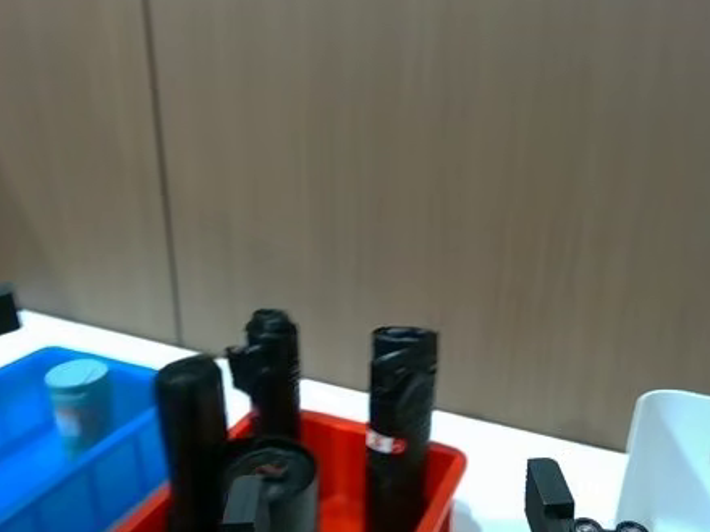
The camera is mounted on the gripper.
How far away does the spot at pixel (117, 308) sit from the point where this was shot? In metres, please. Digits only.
0.801
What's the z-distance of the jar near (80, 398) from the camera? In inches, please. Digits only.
20.6
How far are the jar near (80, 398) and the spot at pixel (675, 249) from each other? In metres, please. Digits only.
0.500
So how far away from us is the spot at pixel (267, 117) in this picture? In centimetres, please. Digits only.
63.3
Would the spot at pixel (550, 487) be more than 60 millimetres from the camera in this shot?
yes
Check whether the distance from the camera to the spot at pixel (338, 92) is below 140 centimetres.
yes
